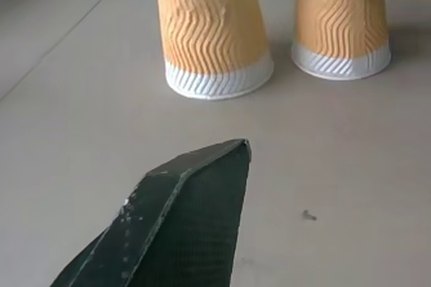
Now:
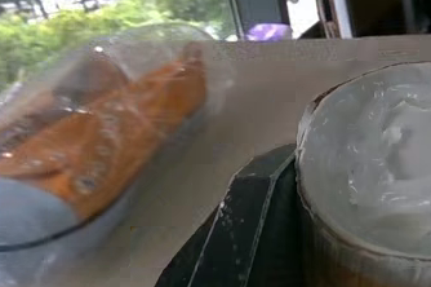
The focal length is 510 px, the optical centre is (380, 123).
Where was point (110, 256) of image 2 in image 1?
out of view
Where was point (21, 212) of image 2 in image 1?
out of view
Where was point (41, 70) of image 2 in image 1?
out of view
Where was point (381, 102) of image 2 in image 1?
moved
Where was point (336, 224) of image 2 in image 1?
moved
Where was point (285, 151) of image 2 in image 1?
on the gripper
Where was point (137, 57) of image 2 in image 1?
out of view
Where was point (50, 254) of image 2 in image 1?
out of view
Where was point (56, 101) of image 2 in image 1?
out of view
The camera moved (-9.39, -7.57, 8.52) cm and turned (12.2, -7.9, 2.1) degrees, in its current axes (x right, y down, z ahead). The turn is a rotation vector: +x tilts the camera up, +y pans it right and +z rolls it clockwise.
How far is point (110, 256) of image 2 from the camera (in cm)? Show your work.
Match in image 1: out of view, so can't triangulate
Depth by eye ≈ 35.6 cm
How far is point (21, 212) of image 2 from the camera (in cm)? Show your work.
Match in image 1: out of view, so can't triangulate
Depth by eye ≈ 31.6 cm
